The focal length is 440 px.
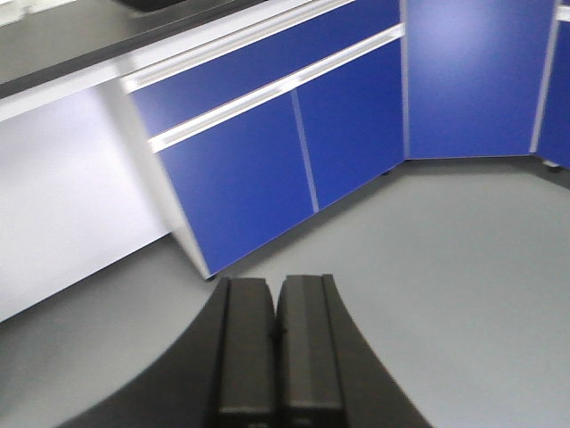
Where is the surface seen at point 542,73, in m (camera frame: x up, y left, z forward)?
(0.334, -0.741, 1.227)

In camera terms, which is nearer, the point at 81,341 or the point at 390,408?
the point at 390,408

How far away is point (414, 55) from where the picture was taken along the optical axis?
1.275m

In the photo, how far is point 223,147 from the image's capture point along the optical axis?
107.5 centimetres

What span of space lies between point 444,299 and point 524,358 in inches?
8.35

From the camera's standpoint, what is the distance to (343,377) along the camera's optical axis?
7.9 centimetres

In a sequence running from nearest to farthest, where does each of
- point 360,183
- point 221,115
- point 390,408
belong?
1. point 390,408
2. point 221,115
3. point 360,183

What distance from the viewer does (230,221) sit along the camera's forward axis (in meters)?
1.190

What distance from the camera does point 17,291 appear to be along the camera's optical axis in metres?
1.308

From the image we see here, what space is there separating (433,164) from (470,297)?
58.6 centimetres

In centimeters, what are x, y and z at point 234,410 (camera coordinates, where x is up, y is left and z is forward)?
(-3.7, 0.7, 7.5)

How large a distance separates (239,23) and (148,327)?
2.757 ft

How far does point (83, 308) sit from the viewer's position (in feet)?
4.401

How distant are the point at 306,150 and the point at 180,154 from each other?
1.240 ft

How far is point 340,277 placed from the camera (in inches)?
49.15

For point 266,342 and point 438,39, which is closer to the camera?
point 266,342

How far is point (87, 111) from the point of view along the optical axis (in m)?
1.185

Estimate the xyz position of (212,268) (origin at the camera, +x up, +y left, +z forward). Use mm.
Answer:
(-210, 177, 1231)

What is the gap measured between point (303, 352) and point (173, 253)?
1420 millimetres

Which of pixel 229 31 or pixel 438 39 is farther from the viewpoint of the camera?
pixel 438 39

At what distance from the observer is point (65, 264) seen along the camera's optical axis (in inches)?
53.32

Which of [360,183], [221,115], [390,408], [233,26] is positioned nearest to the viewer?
[390,408]

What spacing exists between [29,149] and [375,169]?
1009 mm
